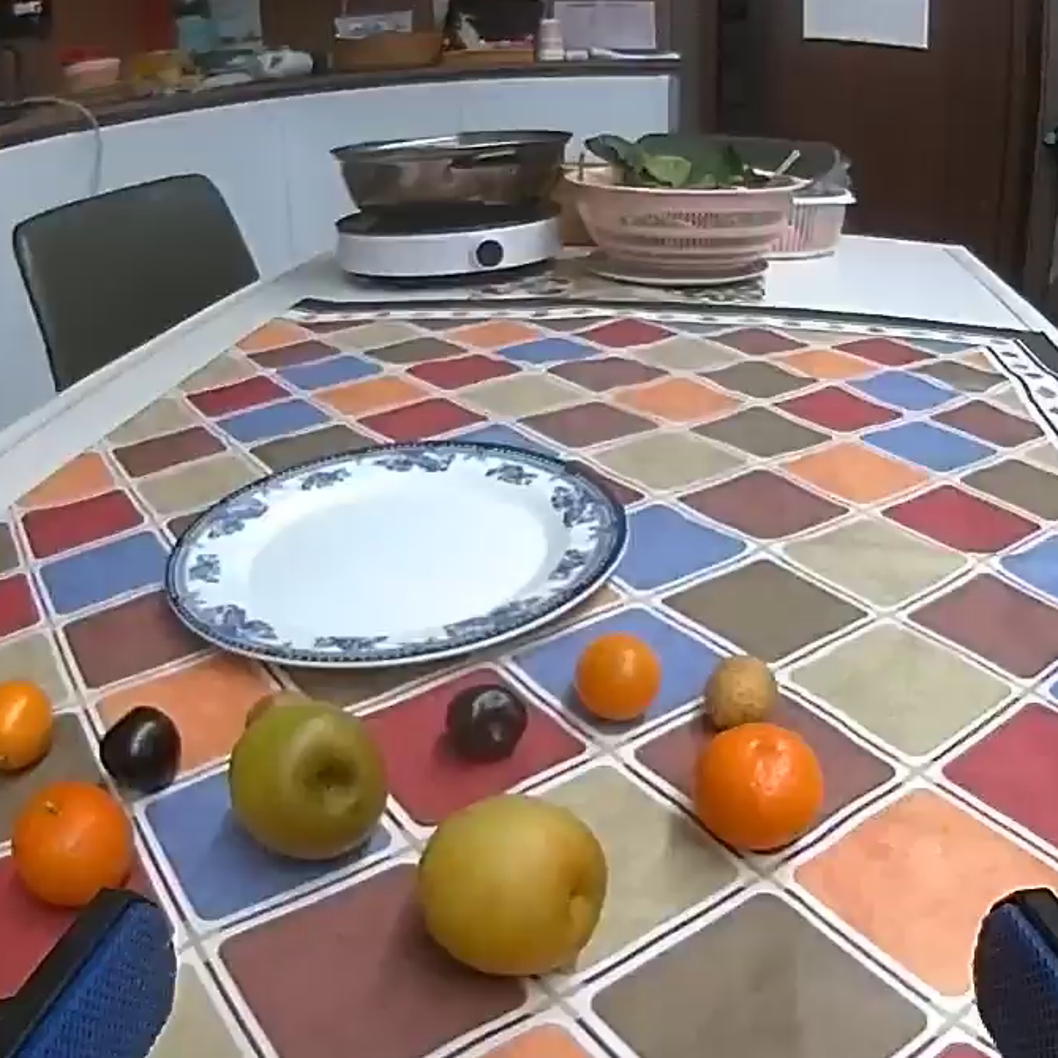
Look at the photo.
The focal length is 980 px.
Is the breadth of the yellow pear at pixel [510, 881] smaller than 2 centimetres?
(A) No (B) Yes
(A)
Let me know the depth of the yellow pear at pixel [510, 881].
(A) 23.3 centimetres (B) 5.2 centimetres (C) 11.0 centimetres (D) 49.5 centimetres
(A)
